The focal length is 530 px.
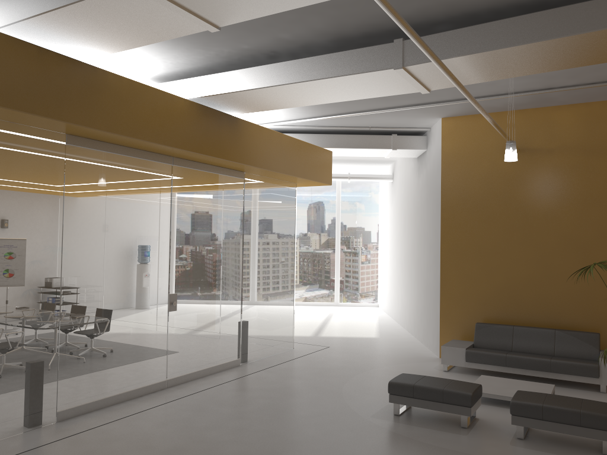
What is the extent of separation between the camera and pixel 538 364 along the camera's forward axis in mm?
7932

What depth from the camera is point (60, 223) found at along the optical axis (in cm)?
597

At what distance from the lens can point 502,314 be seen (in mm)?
9249

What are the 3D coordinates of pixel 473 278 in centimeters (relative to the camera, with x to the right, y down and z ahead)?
(309, 93, 952)

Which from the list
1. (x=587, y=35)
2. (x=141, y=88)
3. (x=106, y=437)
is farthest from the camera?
(x=141, y=88)

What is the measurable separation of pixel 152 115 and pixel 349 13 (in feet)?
8.86

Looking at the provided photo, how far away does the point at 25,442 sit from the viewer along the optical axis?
17.5 feet

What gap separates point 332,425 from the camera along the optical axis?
599 cm

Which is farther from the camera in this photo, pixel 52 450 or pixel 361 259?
pixel 361 259

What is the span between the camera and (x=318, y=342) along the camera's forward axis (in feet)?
36.4

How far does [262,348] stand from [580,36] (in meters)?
6.88

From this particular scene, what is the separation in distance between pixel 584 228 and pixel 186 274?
645cm

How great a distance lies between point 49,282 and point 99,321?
2.84ft

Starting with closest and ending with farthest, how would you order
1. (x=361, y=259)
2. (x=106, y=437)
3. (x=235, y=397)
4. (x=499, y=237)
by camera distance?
(x=106, y=437)
(x=235, y=397)
(x=499, y=237)
(x=361, y=259)

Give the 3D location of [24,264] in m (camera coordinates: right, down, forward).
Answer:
(-2.98, 0.40, 5.61)

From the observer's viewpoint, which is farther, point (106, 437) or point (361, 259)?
point (361, 259)

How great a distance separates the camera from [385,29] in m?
5.92

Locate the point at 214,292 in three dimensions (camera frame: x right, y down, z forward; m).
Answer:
(-1.41, 1.04, 8.32)

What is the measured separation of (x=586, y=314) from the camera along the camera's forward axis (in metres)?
8.60

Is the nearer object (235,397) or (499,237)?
(235,397)

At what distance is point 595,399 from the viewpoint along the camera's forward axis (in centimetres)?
723

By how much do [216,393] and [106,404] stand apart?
4.65ft

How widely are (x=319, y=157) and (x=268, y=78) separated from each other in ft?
12.4
